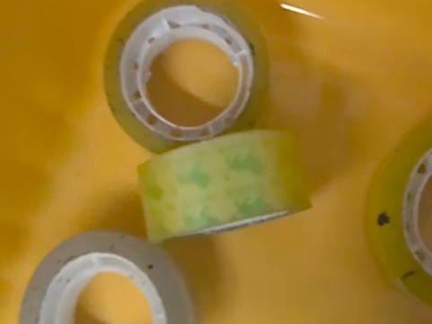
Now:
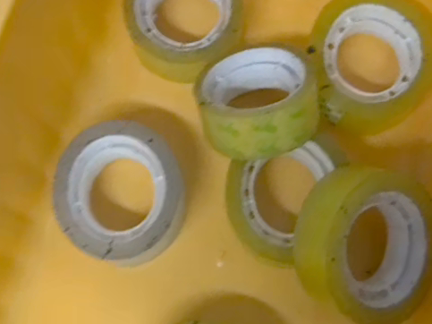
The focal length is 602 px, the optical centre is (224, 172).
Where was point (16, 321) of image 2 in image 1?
out of view
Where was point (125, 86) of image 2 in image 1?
[116, 168]
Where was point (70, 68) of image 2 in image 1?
[33, 150]
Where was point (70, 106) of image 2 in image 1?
[41, 190]
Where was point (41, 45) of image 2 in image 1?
out of view
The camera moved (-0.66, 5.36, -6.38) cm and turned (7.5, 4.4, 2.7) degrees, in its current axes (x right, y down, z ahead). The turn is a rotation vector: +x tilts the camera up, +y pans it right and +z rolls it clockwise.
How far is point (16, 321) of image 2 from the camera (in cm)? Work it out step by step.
In image 1: out of view, so can't triangulate
Estimated depth: about 21.8 cm
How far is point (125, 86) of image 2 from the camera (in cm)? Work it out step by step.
In image 1: (116, 168)
Lens distortion: small, but non-square pixels can throw off triangulation
Estimated depth: about 23.6 cm
